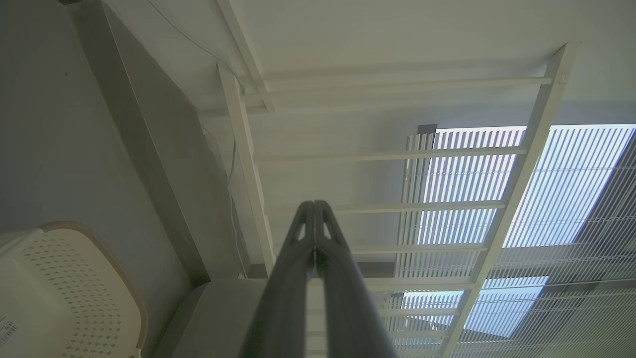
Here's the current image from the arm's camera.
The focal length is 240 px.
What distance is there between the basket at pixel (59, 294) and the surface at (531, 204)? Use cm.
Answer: ~169.9 cm
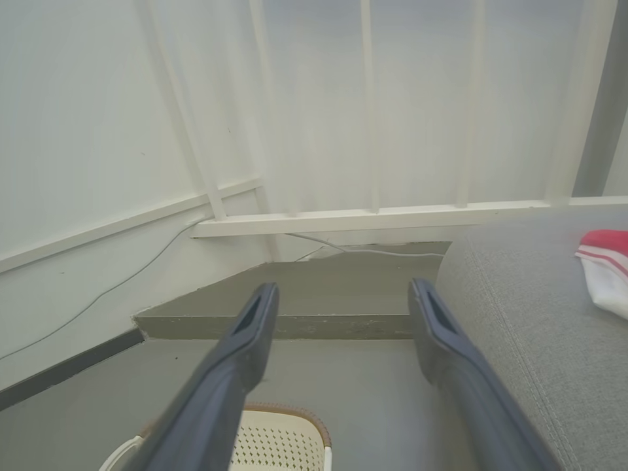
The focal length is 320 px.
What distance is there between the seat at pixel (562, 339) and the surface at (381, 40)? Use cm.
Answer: ~85.9 cm
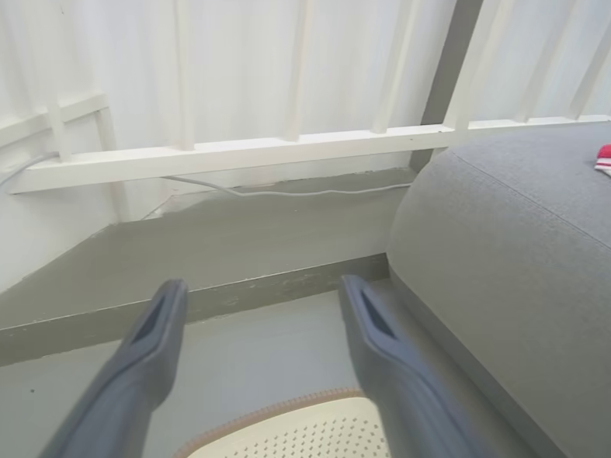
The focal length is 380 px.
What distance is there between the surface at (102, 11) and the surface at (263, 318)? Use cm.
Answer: ~63.4 cm
